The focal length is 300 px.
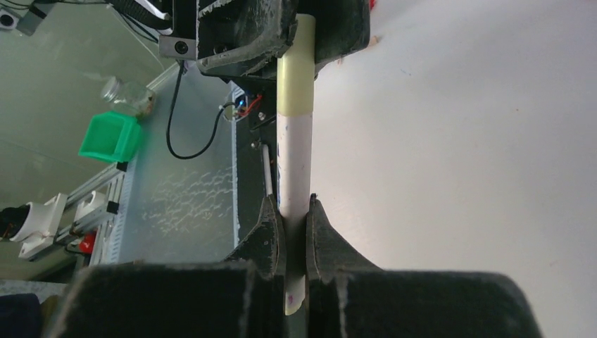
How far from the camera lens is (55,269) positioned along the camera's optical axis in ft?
7.065

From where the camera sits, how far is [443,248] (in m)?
0.310

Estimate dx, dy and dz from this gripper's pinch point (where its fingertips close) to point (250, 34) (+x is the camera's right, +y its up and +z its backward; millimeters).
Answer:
(-18, 69, 32)

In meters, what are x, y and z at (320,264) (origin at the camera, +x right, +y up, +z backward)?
(0.005, -0.023, -0.074)

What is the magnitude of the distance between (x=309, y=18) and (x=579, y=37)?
14.81 inches

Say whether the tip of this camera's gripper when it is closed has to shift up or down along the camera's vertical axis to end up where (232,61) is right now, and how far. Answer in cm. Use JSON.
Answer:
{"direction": "up", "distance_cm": 6.3}

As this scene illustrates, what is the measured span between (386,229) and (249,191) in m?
0.237

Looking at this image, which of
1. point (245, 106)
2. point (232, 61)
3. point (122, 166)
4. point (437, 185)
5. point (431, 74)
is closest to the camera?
point (232, 61)

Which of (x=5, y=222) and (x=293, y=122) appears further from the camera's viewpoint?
(x=5, y=222)

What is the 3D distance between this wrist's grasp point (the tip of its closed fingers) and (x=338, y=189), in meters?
0.265

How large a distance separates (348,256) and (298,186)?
40 mm

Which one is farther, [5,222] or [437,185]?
[5,222]

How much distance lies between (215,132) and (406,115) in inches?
15.31

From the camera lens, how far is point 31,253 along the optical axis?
0.823m

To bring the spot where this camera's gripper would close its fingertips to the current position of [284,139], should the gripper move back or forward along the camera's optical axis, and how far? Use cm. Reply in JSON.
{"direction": "back", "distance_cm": 4.2}

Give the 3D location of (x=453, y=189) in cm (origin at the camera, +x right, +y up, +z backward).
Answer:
(16.5, -2.2, -32.8)

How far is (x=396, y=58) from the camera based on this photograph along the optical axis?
445 mm

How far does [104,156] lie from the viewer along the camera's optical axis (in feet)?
2.519

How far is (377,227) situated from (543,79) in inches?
9.38

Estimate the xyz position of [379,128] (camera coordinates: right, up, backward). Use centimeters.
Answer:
(10.7, 5.5, -41.2)

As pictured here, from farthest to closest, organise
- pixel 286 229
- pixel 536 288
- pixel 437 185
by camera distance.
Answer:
pixel 437 185, pixel 536 288, pixel 286 229

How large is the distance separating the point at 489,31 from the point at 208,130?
51.6 cm

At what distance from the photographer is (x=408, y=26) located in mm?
456

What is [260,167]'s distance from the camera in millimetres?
508

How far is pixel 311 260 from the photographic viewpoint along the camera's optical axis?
7.7 cm

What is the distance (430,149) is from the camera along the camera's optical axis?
360 millimetres

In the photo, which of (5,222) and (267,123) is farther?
(5,222)
